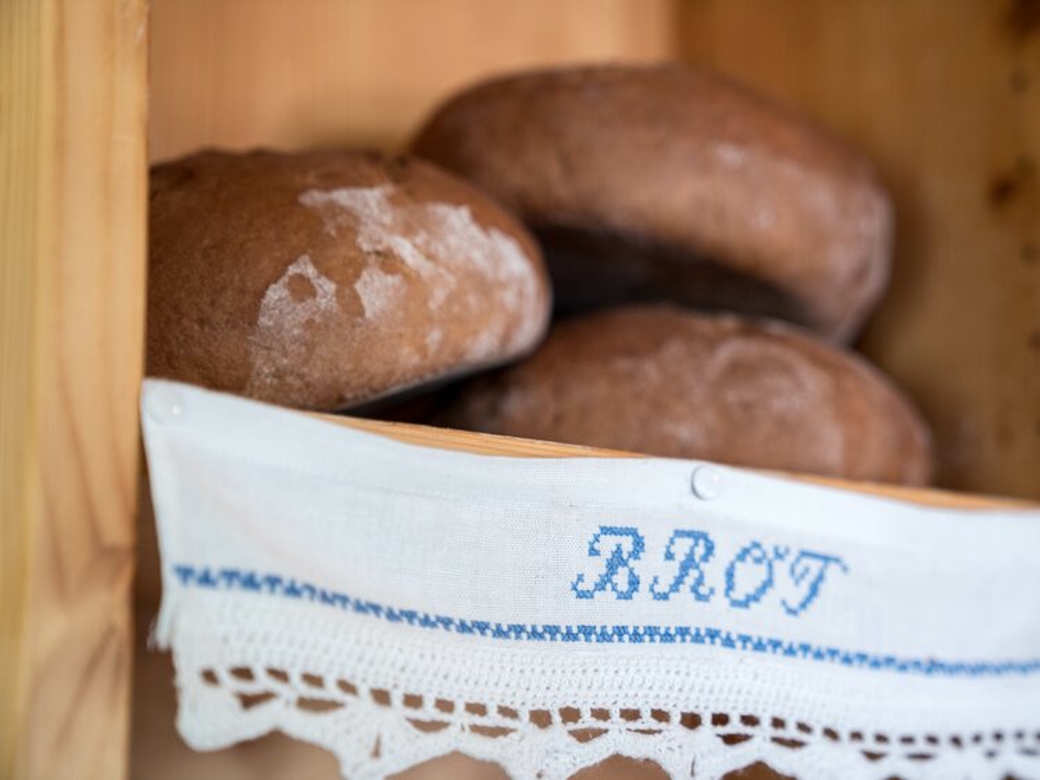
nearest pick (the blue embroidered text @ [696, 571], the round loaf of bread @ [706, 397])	blue embroidered text
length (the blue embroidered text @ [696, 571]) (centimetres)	11
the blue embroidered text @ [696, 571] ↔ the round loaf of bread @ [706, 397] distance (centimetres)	15
